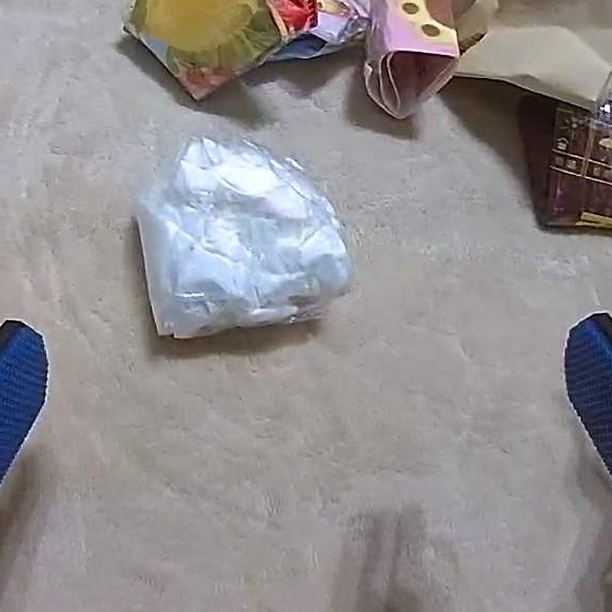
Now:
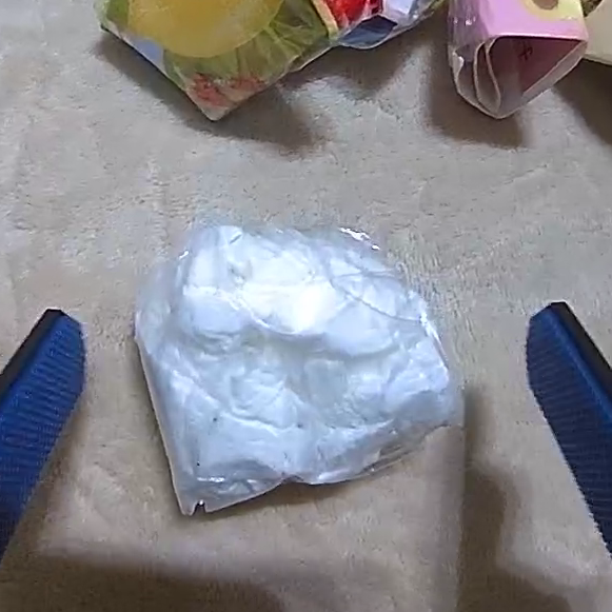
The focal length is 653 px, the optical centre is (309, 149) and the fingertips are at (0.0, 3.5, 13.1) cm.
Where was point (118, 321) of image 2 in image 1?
[120, 218]
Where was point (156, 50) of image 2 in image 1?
[162, 46]
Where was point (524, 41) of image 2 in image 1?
[416, 59]
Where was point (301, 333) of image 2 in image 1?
[250, 194]
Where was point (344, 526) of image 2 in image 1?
[270, 375]
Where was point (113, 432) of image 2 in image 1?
[108, 291]
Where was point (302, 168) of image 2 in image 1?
[256, 135]
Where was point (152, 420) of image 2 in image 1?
[140, 278]
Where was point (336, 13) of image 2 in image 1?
[287, 24]
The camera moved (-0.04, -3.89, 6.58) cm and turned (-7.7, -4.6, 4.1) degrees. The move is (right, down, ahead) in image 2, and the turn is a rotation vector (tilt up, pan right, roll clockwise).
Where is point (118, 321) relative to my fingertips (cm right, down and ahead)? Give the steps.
Match in image 1: (120, 218)
Lens distortion: significant, but it mostly cancels in the depth
Corrected for the turn = (120, 218) rotated by (7.7, 4.6, -4.1) degrees = (179, 141)
Shift in y = 141 − 321 = -180 px
Pixels from centre = 141 − 149 = -8 px
Depth = (focal length × move down − pixels from centre × move ahead) / shift = (653 × (-3.89) − (-8) × 6.58) / (-180) = (-2540.17 − (-52.64)) / (-180) = -2487.53 / (-180) = 13.8 cm
Right of the camera ≈ -4.3 cm
Down from the camera ≈ 3.9 cm
From the fingertips = (right, down, depth) − fingertips = (-4.3, 3.9, 13.8) − (0.0, 3.5, 13.1) = (-4.3, 0.4, 0.7) cm
Would closing now pinch that exact spot? maybe
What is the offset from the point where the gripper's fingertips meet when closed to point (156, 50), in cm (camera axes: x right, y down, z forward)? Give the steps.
Match in image 1: (162, 46)
Lens distortion: small
Corrected for the turn = (162, 46) rotated by (7.7, 4.6, -4.1) degrees = (203, -35)
Shift in y = -35 − 50 = -85 px
Pixels from centre = -35 − 149 = -184 px
Depth = (focal length × move down − pixels from centre × move ahead) / shift = (653 × (-3.89) − (-184) × 6.58) / (-85) = (-2540.17 − (-1210.72)) / (-85) = -1329.45 / (-85) = 15.6 cm
Right of the camera = (x − centre x) × depth / focal length = (156 − 309) × 15.6 / 653 = -3.7 cm
Down from the camera = (y − centre y) × depth / focal length = (50 − 149) × 15.6 / 653 = -2.4 cm
From the fingertips = (right, down, depth) − fingertips = (-3.7, -2.4, 15.6) − (0.0, 3.5, 13.1) = (-3.7, -5.9, 2.5) cm
Would closing now pinch that exact spot? no
